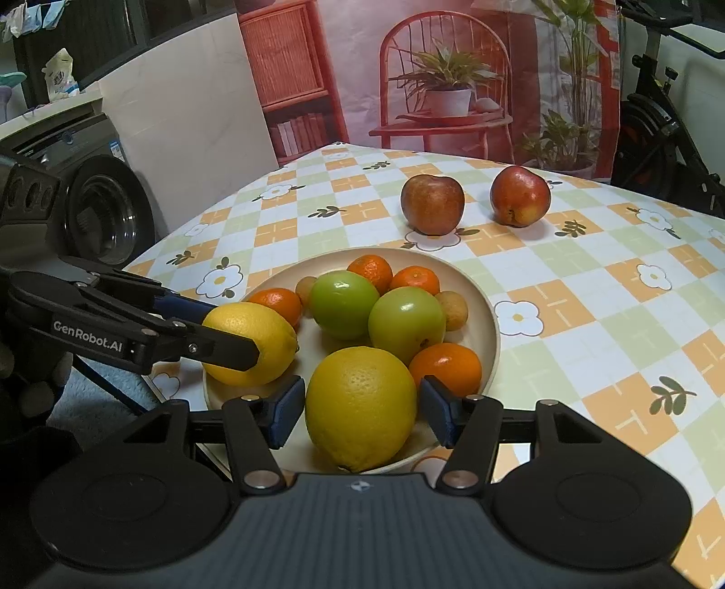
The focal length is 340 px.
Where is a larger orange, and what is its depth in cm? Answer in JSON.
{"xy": [454, 364], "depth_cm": 16.9}
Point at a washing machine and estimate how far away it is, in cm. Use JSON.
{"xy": [102, 219], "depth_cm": 98.8}
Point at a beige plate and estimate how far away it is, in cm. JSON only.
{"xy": [479, 334], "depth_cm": 20.9}
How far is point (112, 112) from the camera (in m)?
0.917
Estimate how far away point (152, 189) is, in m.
1.160
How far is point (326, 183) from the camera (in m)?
0.509
